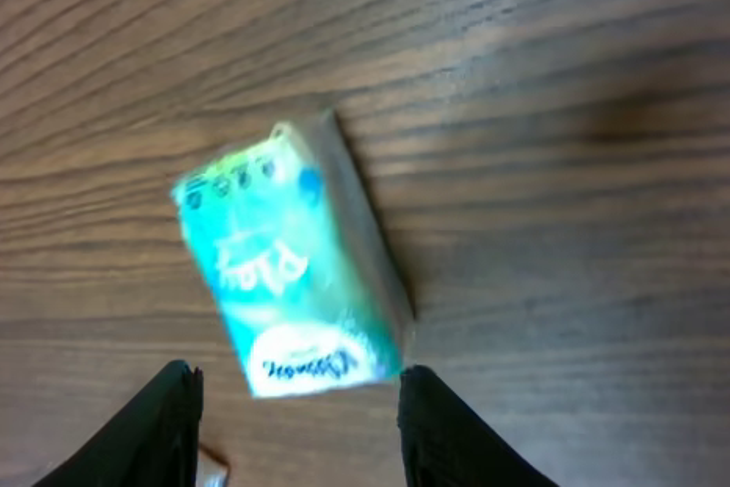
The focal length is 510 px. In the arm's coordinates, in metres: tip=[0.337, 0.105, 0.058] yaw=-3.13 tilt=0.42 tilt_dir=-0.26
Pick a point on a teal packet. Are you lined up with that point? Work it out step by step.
Teal packet: at (279, 230)
Spot straight below the gripper: (372, 297)
Offset right in the picture ~ -0.022 m
Offset up in the picture ~ 0.017 m
Picture right, in the arm's axes = (cos(yaw), sin(yaw)) = (cos(-3.13), sin(-3.13)) = (-1.000, -0.012)
Picture up, in the arm's axes = (-sin(yaw), cos(yaw)) = (0.012, -1.000)
Move = offset right * picture right + offset up * picture up = -0.022 * (-1.000, -0.012) + 0.017 * (0.012, -1.000) = (0.022, -0.017) m
New position = tip + move = (0.337, 0.105) + (0.022, -0.017) = (0.359, 0.088) m
Distance to move = sqrt(0.022**2 + (-0.017)**2) = 0.028 m
Lined up (within 0.02 m)? 0.028 >= 0.02, so no
